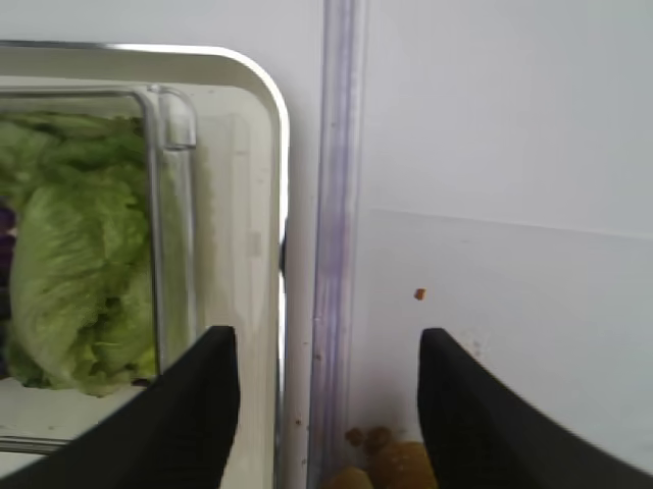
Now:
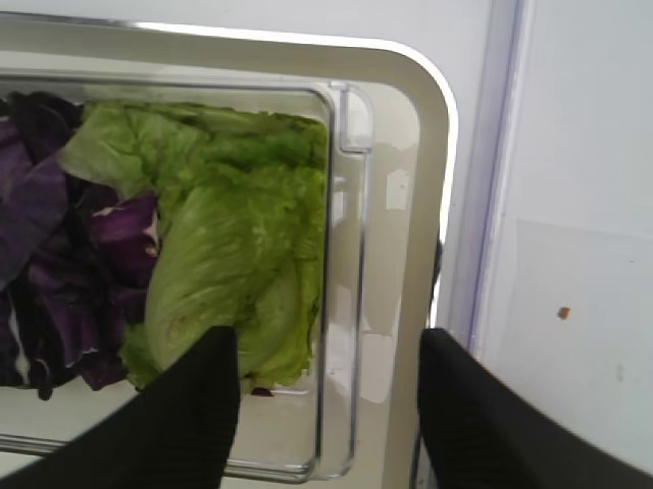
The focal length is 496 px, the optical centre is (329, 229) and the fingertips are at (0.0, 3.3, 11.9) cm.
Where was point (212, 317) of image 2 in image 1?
[74, 311]
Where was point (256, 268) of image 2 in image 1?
[108, 262]
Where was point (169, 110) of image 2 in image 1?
[24, 118]
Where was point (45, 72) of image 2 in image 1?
out of view
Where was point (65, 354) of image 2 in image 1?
out of view
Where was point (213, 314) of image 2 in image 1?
[74, 308]
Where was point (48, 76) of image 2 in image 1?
out of view
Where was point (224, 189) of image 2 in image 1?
[69, 189]
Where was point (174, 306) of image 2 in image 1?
[34, 301]
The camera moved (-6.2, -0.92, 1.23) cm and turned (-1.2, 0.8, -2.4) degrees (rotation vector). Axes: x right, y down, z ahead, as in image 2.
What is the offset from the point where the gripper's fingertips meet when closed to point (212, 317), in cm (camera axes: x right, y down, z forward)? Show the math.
Same point in image 1: (74, 311)
Lens distortion: small
Without the rotation = (74, 311) rotated by (1.2, -0.8, 2.4) degrees = (63, 290)
Shift in x = 63 − 212 = -149 px
Pixels from centre = 63 − 329 = -266 px
Depth = (focal length × move right − pixels from centre × move ahead) / shift = (496 × (-6.2) − (-266) × 1.23) / (-149) = (-3075.2 − (-327.18)) / (-149) = -2748.02 / (-149) = 18.4 cm
Right of the camera = (x − centre x) × depth / focal length = (212 − 329) × 18.4 / 496 = -4.3 cm
Down from the camera = (y − centre y) × depth / focal length = (317 − 229) × 18.4 / 496 = 3.3 cm
From the fingertips = (right, down, depth) − fingertips = (-4.3, 3.3, 18.4) − (0.0, 3.3, 11.9) = (-4.3, 0.0, 6.5) cm
Would the fingertips close on that exact spot? no
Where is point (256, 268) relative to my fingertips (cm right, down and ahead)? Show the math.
Same point in image 1: (108, 262)
Lens distortion: small
Without the rotation = (108, 262) rotated by (1.2, -0.8, 2.4) degrees = (99, 242)
Shift in x = 99 − 256 = -157 px
Pixels from centre = 99 − 329 = -230 px
Depth = (focal length × move right − pixels from centre × move ahead) / shift = (496 × (-6.2) − (-230) × 1.23) / (-157) = (-3075.2 − (-282.9)) / (-157) = -2792.3 / (-157) = 17.8 cm
Right of the camera = (x − centre x) × depth / focal length = (256 − 329) × 17.8 / 496 = -2.6 cm
Down from the camera = (y − centre y) × depth / focal length = (268 − 229) × 17.8 / 496 = 1.4 cm
From the fingertips = (right, down, depth) − fingertips = (-2.6, 1.4, 17.8) − (0.0, 3.3, 11.9) = (-2.6, -1.9, 5.9) cm
Would the fingertips close on that exact spot? no
